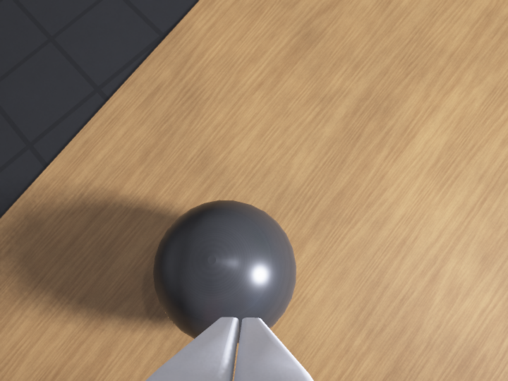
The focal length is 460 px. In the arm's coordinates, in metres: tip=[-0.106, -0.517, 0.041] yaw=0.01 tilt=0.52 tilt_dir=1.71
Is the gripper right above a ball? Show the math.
Ball: pixel (224, 267)
Where the gripper would land: (253, 327)
Gap right in the image ≈ -0.011 m
Gap up in the image ≈ 0.023 m
Image right, in the arm's axes = (cos(yaw), sin(yaw)) = (cos(0.01), sin(0.01)) = (1.000, 0.010)
Image up, in the arm's axes = (-sin(yaw), cos(yaw)) = (-0.010, 1.000)
Move = gap right × image right + gap up × image up = -0.011 × (1.000, 0.010) + 0.023 × (-0.010, 1.000) = (-0.011, 0.023) m
Goal = tip + move = (-0.106, -0.517) + (-0.011, 0.023) = (-0.117, -0.494) m
Length of the move = √((-0.011)² + 0.023²) = 0.025 m
Lined up (within 0.02 m)? 0.025 ≥ 0.02, so no
